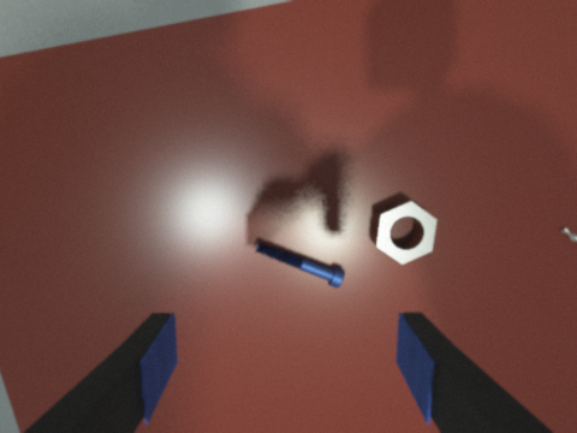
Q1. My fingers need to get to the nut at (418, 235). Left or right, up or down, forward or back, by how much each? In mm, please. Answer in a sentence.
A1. Relative to the jaws and in their own frame, the nut at (418, 235) is 79 millimetres right, 12 millimetres up and 100 millimetres forward.

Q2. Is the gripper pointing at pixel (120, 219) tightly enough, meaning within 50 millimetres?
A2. no

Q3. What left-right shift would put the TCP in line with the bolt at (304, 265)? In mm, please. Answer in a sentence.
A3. The left/right displacement of the bolt at (304, 265) relative to the tool tip is 11 millimetres right.

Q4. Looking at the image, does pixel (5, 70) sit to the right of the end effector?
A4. no

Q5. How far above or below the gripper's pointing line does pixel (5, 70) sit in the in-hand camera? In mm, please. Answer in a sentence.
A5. From the hand camera's perspective, pixel (5, 70) is offset from the gripper centerline by 107 millimetres up.

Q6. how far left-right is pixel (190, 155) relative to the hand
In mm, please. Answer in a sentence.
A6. The TCP must translate sideways to align with pixel (190, 155), by 58 millimetres left.

